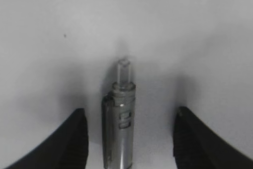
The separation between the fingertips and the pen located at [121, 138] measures 0.5 in.
